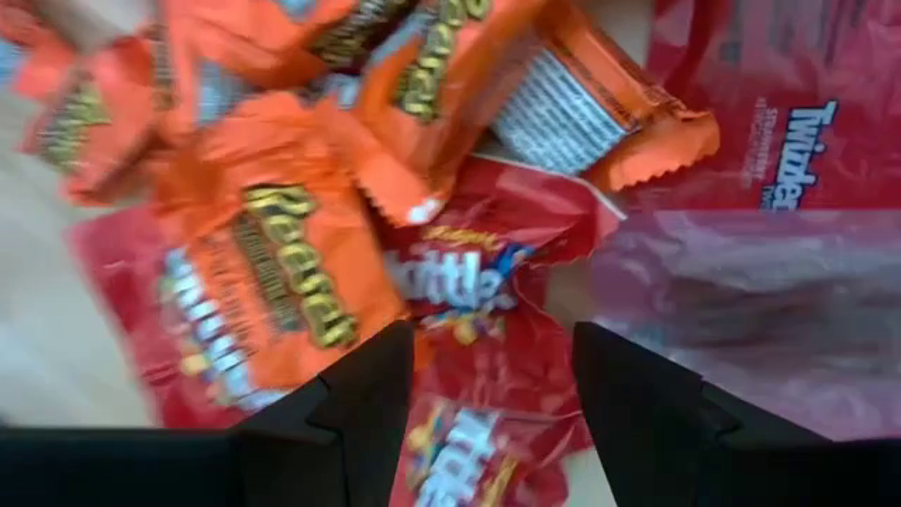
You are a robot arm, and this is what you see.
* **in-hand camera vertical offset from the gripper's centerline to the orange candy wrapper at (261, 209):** 2.7cm up
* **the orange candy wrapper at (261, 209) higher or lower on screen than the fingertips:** Higher
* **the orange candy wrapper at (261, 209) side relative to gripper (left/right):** Left
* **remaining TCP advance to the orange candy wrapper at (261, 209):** 1.5cm
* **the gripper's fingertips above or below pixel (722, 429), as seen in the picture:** Above
